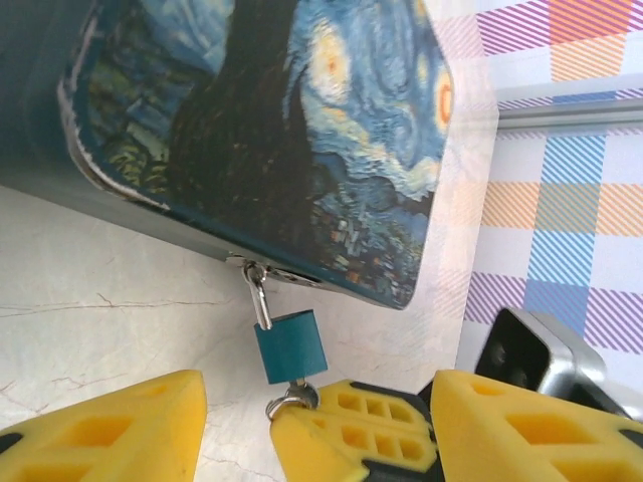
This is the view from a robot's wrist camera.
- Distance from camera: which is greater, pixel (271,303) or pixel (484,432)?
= pixel (271,303)
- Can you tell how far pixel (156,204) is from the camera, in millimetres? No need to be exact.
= 77
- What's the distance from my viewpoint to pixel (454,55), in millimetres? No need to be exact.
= 455
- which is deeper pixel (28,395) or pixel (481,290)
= pixel (481,290)
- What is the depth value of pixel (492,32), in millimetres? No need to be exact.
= 567
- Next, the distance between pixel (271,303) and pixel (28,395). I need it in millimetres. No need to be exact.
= 120
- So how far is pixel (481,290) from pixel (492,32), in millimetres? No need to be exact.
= 411
